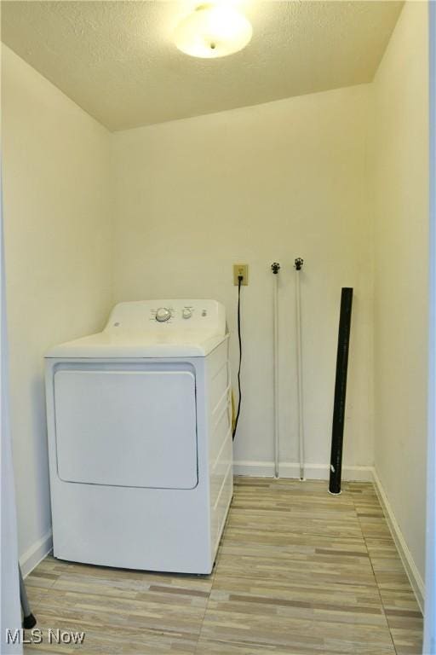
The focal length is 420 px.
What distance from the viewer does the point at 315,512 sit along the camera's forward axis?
200 centimetres

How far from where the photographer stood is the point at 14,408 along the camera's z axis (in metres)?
1.57

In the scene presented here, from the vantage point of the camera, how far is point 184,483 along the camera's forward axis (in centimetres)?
152

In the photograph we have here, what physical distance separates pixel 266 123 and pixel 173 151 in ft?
1.76

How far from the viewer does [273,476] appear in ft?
7.78

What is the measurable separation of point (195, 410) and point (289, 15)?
1475mm

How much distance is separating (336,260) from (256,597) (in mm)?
1616

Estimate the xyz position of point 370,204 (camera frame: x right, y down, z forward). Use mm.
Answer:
(806, -649, 2209)

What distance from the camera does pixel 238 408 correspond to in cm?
239

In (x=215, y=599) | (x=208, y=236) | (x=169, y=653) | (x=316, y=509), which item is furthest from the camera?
(x=208, y=236)

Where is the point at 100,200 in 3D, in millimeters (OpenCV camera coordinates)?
(-651, -698, 2311)

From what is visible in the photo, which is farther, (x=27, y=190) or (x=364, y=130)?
(x=364, y=130)

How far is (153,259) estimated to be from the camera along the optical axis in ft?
8.03

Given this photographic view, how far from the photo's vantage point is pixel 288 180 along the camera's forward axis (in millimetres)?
2293

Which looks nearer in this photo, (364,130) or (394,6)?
(394,6)

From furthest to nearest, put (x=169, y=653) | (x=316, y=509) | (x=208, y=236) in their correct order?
(x=208, y=236) > (x=316, y=509) > (x=169, y=653)

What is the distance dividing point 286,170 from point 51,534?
6.89ft

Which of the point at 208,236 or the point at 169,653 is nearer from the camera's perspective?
the point at 169,653

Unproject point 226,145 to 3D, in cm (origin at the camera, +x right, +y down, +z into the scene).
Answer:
(5, -101, 233)

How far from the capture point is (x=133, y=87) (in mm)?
1956

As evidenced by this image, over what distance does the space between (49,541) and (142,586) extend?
1.60ft

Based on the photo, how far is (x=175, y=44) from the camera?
1.59 meters

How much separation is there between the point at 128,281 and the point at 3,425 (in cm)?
151
